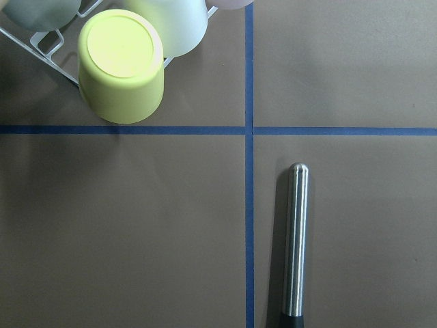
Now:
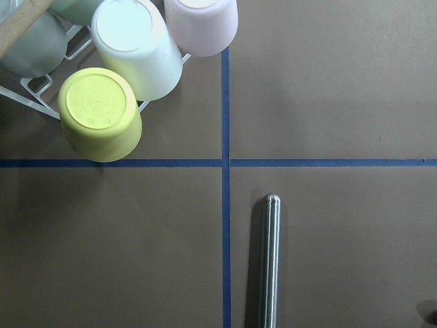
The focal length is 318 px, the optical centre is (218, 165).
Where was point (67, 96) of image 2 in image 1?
[88, 38]
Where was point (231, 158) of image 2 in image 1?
[255, 125]
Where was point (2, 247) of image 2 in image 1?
[13, 218]
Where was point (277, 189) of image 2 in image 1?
[304, 159]
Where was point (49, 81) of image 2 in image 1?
[61, 40]
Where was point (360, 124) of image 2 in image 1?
[393, 89]
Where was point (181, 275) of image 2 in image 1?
[202, 248]
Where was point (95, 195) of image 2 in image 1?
[111, 163]
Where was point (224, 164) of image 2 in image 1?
[248, 132]
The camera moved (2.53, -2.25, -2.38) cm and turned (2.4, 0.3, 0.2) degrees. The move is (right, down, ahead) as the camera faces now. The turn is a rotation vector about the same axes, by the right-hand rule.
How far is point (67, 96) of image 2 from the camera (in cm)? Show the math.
Match in image 1: (88, 38)
Lens distortion: small
With the camera's turn undone = (88, 38) rotated by (-2.4, -0.3, -0.2) degrees = (88, 53)
Disparity in y = 53 - 96 = -43 px
Pixels from centre = 53 - 165 = -112 px
Depth = (focal length × move down - pixels from centre × move ahead) / disparity = (318 × (-2.25) - (-112) × (-2.38)) / (-43) = (-715.5 - 266.56) / (-43) = -982.06 / (-43) = 22.8 cm
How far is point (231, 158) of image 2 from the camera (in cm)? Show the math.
Match in image 1: (255, 125)
Lens distortion: small
With the camera's turn undone = (255, 125) rotated by (-2.4, -0.3, -0.2) degrees = (253, 138)
Disparity in x = 253 - 231 = 22 px
Pixels from centre = 253 - 218 = 35 px
Depth = (focal length × move right - pixels from centre × move ahead) / disparity = (318 × 2.53 - 35 × (-2.38)) / 22 = (804.54 - (-83.3)) / 22 = 887.84 / 22 = 40.4 cm
